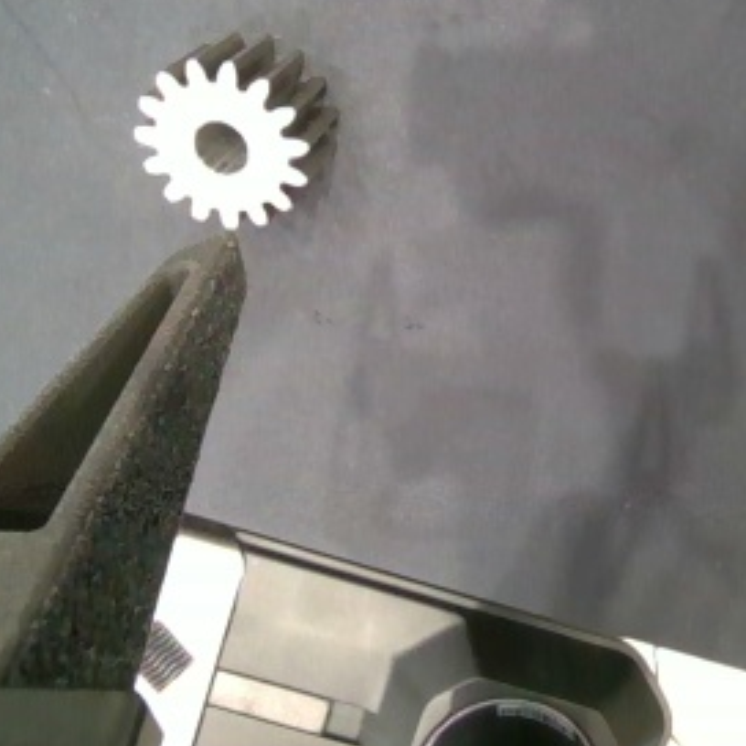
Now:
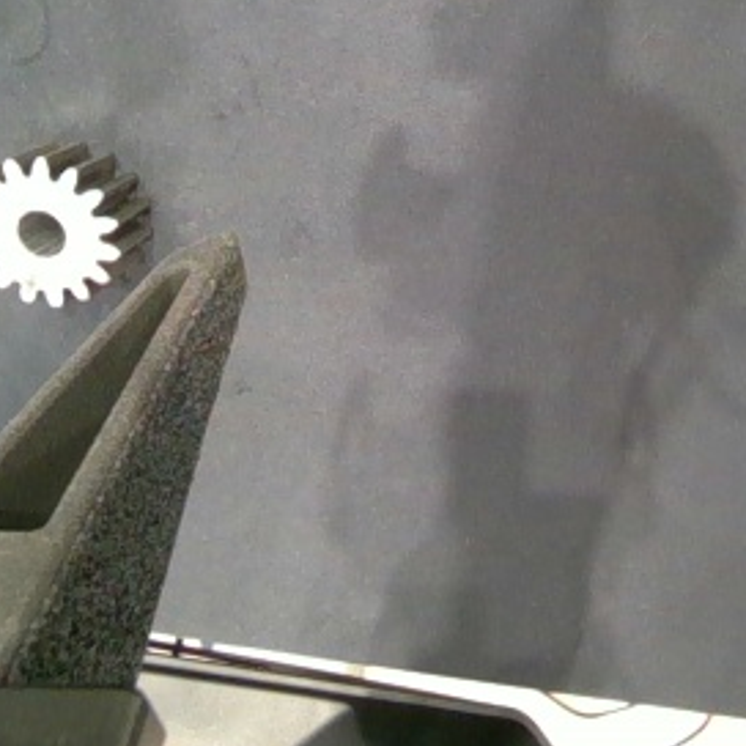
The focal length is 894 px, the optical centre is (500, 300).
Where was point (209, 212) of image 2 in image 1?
[403, 132]
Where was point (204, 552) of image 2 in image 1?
[348, 476]
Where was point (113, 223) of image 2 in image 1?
[304, 145]
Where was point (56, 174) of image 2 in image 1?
[244, 83]
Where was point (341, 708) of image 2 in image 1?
[453, 620]
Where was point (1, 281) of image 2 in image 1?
[173, 193]
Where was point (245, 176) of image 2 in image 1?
[450, 97]
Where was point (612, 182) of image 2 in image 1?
out of view
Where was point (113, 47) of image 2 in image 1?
out of view
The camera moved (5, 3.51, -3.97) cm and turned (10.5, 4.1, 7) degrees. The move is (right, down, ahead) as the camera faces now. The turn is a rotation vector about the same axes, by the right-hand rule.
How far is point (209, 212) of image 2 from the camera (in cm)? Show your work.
Same point in image 1: (403, 132)
Lens distortion: small
With the camera's turn undone = (403, 132) rotated by (-10.5, -4.1, -7) degrees = (330, 313)
Parallax in x = 330 - 209 = 121 px
Pixels from centre = 330 - 500 = -170 px
Depth = (focal length · move right - pixels from centre · move ahead) / parallax = (894 · 5 - (-170) · (-3.97)) / 121 = (4470 - 674.9) / 121 = 3795.1 / 121 = 31.4 cm
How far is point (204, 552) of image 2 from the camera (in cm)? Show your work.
Same point in image 1: (348, 476)
Lens distortion: small
With the camera's turn undone = (348, 476) rotated by (-10.5, -4.1, -7) degrees = (305, 681)
Parallax in y = 681 - 552 = 129 px
Pixels from centre = 681 - 300 = 381 px
Depth = (focal length · move down - pixels from centre · move ahead) / parallax = (894 · 3.51 - 381 · (-3.97)) / 129 = (3137.94 - (-1512.57)) / 129 = 4650.51 / 129 = 36.1 cm
